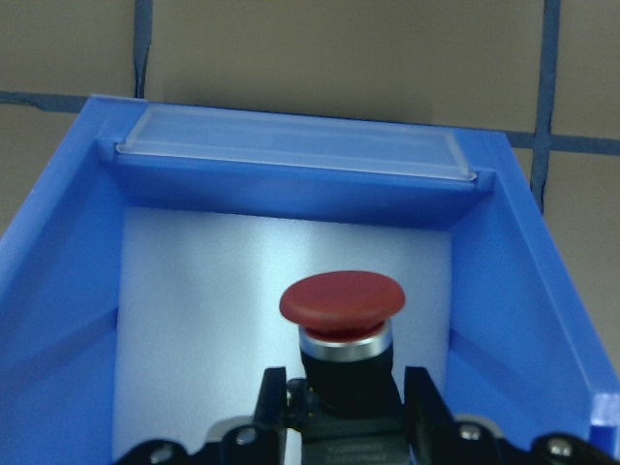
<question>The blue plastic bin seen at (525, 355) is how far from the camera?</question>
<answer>17 cm</answer>
